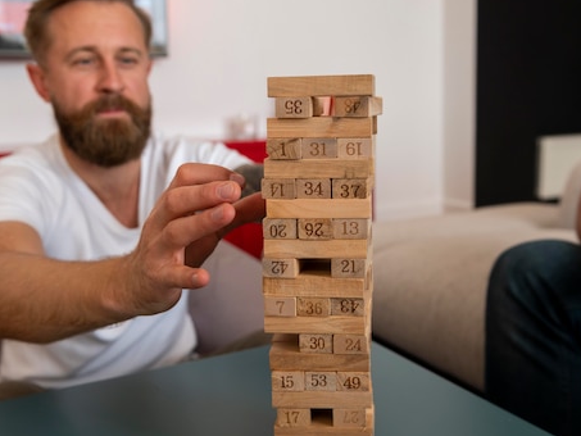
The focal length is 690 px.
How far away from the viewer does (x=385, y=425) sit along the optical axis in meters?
0.82

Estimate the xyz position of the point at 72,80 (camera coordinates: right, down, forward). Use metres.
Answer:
(-0.40, -0.25, 1.26)

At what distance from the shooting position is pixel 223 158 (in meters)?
1.17

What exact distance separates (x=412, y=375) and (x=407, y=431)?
0.17m

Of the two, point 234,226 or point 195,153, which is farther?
point 195,153

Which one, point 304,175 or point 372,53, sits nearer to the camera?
point 304,175

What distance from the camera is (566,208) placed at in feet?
6.76

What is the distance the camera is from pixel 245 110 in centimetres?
309

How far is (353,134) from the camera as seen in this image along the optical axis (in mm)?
625

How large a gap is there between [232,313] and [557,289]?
67cm

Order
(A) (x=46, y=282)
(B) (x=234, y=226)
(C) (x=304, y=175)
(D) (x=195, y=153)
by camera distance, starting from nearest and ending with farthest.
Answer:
(C) (x=304, y=175) → (B) (x=234, y=226) → (A) (x=46, y=282) → (D) (x=195, y=153)

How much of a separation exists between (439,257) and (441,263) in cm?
5

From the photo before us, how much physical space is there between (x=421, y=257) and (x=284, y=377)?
3.97 ft

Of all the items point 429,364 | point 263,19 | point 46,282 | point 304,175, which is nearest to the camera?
point 304,175

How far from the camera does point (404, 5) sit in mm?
3466

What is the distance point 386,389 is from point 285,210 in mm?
392

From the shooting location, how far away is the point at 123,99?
1261 mm

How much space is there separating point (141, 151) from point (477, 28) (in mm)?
2718

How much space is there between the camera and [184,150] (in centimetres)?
125

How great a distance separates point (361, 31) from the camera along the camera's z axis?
3.26 m

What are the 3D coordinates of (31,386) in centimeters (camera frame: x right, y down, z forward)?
(-40, 26, 108)

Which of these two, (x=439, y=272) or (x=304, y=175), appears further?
(x=439, y=272)

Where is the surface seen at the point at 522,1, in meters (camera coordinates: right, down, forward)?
(1.15, -1.07, 3.36)
